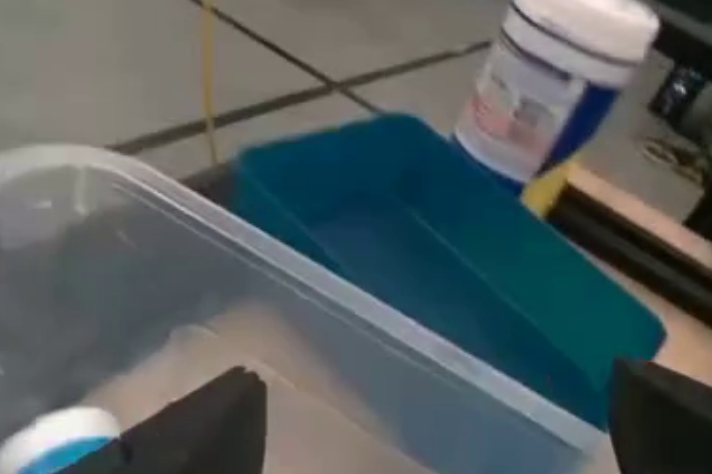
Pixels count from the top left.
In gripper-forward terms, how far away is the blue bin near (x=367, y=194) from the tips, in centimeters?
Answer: 39.3
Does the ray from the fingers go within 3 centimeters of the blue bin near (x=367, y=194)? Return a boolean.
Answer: false
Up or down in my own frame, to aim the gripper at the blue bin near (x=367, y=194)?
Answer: down
